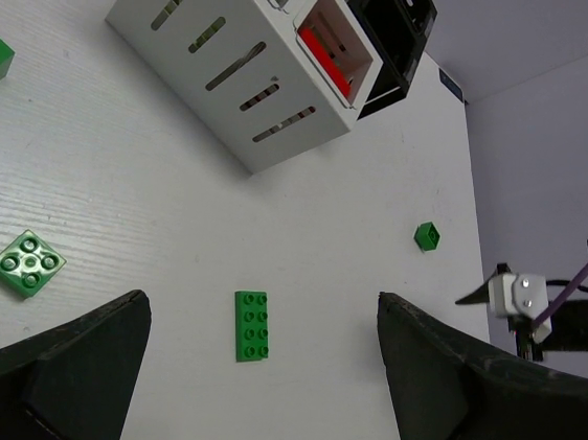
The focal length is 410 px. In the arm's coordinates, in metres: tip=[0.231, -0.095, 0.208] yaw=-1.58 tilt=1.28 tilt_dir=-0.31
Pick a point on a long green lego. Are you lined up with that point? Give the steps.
Long green lego: pixel (250, 302)
Where the gripper would land if it went straight down: (72, 332)
Error right in the picture ≈ 0.150 m
Error up in the picture ≈ 0.036 m
Picture right, in the arm's axes = (cos(yaw), sin(yaw)) = (cos(-1.58), sin(-1.58)) = (-0.009, -1.000)
Picture up, in the arm's axes = (-sin(yaw), cos(yaw)) = (1.000, -0.009)
Move = error right × picture right + error up × picture up = 0.150 × (-0.009, -1.000) + 0.036 × (1.000, -0.009) = (0.035, -0.150) m
Goal = tip + move = (0.231, -0.095) + (0.035, -0.150) = (0.266, -0.245) m
Distance to move = √(0.035² + (-0.150)²) = 0.154 m
Lined up (within 0.02 m)? 0.154 ≥ 0.02, so no
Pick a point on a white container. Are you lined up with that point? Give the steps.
White container: pixel (234, 56)
Where the gripper would land if it went straight down: (72, 332)
Error right in the picture ≈ 0.063 m
Error up in the picture ≈ 0.212 m
Picture right, in the arm's axes = (cos(yaw), sin(yaw)) = (cos(-1.58), sin(-1.58)) = (-0.009, -1.000)
Picture up, in the arm's axes = (-sin(yaw), cos(yaw)) = (1.000, -0.009)
Move = error right × picture right + error up × picture up = 0.063 × (-0.009, -1.000) + 0.212 × (1.000, -0.009) = (0.211, -0.065) m
Goal = tip + move = (0.231, -0.095) + (0.211, -0.065) = (0.442, -0.160) m
Distance to move = √(0.211² + (-0.065)²) = 0.221 m
Lined up (within 0.02 m)? 0.221 ≥ 0.02, so no
